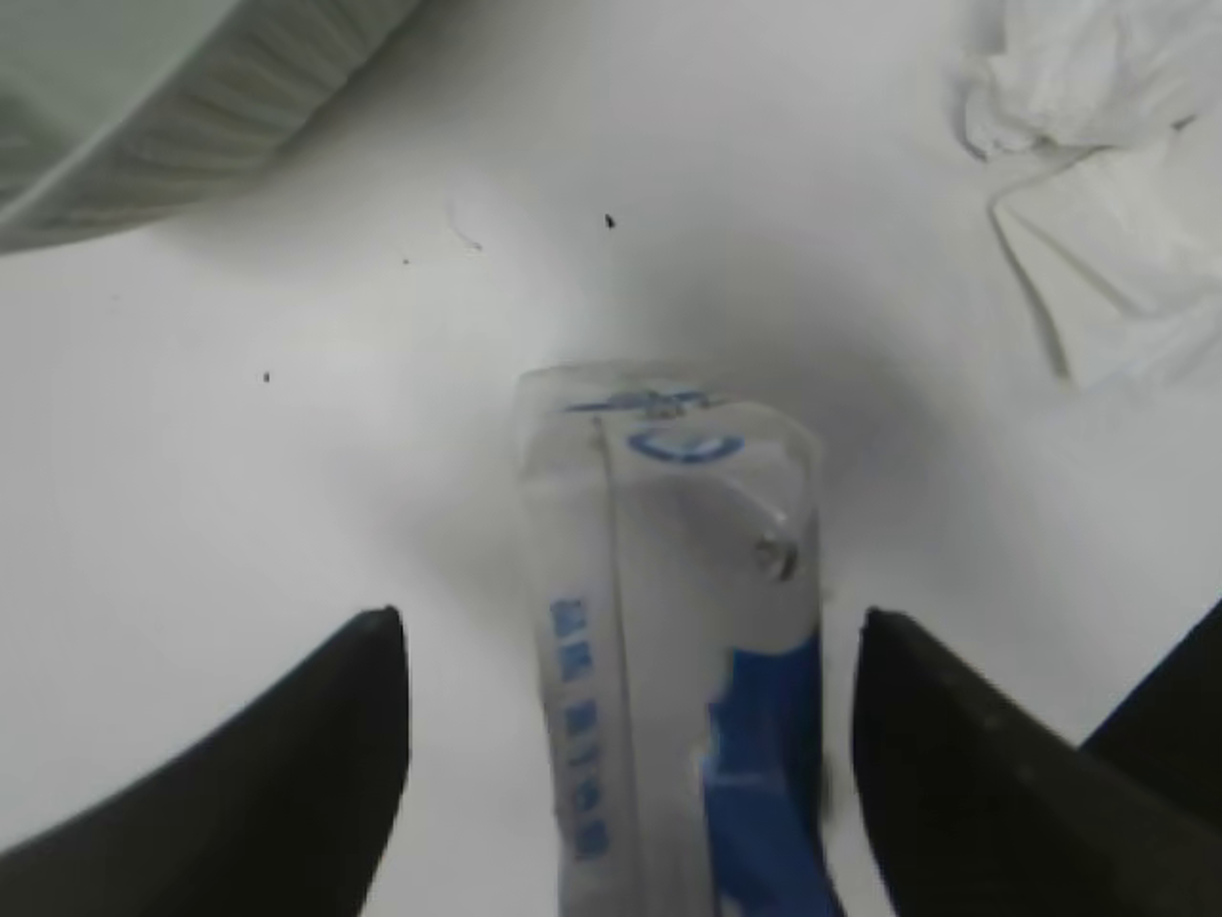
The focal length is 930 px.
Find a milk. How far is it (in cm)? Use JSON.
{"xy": [669, 631], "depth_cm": 10.8}
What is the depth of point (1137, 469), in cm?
22.7
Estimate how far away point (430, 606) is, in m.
0.216
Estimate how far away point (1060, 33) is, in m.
0.190
